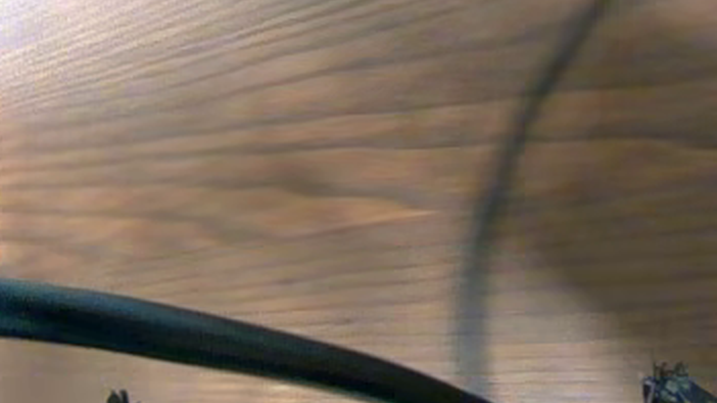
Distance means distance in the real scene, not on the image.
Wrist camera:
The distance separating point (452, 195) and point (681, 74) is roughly 0.072 meters.
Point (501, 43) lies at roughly 0.207 meters from the camera.
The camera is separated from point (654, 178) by 0.169 meters.
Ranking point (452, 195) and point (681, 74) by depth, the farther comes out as point (452, 195).
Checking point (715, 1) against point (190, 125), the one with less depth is point (715, 1).
